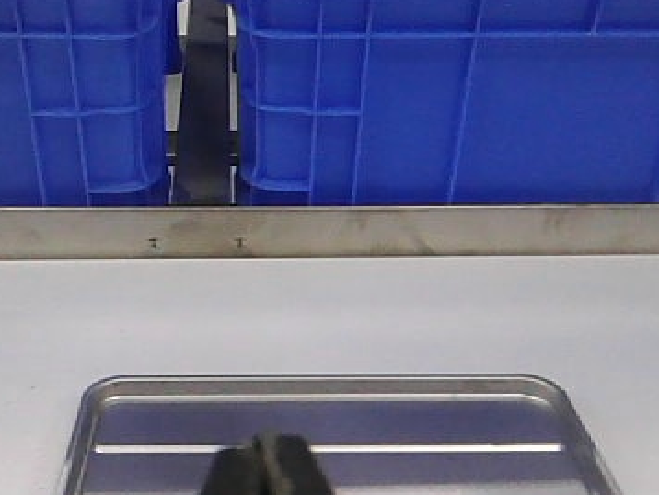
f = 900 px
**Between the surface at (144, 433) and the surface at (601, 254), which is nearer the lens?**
the surface at (144, 433)

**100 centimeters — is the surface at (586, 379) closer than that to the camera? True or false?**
true

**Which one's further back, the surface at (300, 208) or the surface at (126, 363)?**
the surface at (300, 208)

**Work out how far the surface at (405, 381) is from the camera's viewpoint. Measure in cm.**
46.4 centimeters

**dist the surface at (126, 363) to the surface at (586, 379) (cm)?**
24.2 centimeters

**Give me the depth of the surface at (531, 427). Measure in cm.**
44.1 centimeters

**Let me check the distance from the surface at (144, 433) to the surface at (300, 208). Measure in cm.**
21.7 centimeters

